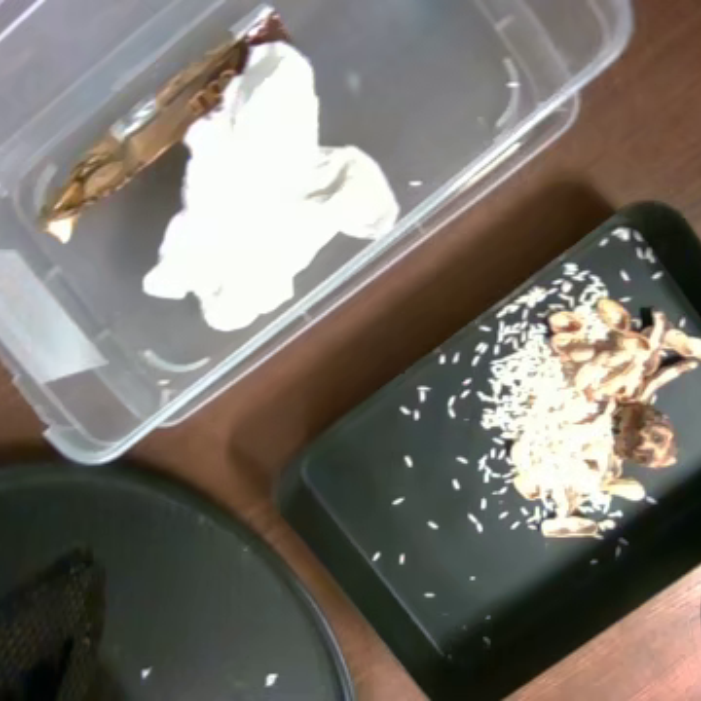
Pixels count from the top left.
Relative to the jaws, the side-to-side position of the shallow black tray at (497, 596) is 5.9 cm to the right.
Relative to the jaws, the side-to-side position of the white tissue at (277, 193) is 6.6 cm to the left.
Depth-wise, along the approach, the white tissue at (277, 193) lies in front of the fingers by 26.4 cm.
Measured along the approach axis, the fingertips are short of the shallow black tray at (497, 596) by 22.1 cm.
